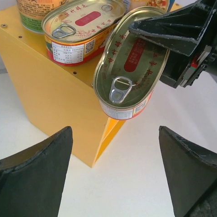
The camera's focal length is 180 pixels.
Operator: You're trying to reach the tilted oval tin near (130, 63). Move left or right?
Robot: Should be right.
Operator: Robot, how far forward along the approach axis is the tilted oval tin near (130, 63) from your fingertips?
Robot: 8.6 centimeters forward.
